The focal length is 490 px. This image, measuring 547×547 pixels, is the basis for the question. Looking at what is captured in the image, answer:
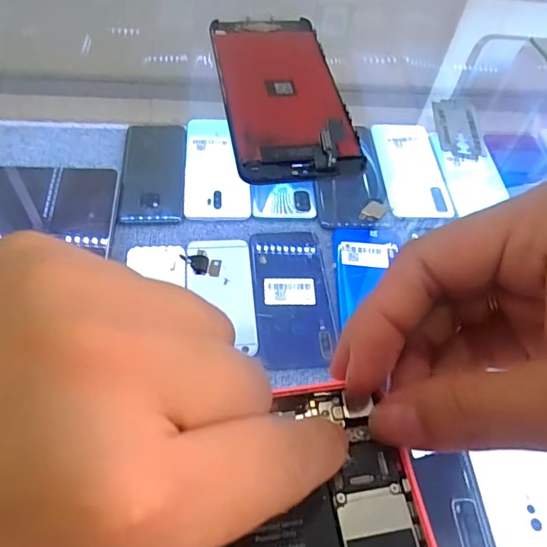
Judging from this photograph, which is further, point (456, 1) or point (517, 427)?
point (456, 1)

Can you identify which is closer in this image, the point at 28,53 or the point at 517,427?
the point at 517,427

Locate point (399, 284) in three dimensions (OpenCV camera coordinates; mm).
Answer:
(34, 3, 133)

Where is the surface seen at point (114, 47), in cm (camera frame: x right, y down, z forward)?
(-36.4, -51.7, 111.7)

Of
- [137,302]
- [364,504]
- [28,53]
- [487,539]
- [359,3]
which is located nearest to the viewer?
[137,302]

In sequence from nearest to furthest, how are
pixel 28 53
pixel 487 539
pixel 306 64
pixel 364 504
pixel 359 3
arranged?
pixel 364 504 → pixel 306 64 → pixel 487 539 → pixel 28 53 → pixel 359 3

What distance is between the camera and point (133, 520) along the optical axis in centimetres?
6.5

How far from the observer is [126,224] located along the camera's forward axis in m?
0.52

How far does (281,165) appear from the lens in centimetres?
20.6

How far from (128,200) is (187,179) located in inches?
2.82

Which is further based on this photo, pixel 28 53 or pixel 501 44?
pixel 501 44

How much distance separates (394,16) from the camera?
1.40 metres

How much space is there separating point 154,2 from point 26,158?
0.77 metres

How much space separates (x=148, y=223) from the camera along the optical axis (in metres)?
0.53

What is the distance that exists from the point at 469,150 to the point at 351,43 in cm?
96.1

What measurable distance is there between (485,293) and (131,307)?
10.8 centimetres

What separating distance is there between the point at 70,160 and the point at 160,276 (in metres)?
0.20

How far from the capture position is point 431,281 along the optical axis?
0.431 ft

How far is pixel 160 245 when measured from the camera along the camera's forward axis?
1.705ft

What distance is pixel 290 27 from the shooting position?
26.6 cm

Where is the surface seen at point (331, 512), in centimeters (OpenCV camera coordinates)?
(1.5, 6.3, 12.9)

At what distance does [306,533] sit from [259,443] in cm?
4.9

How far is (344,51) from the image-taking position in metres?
1.44
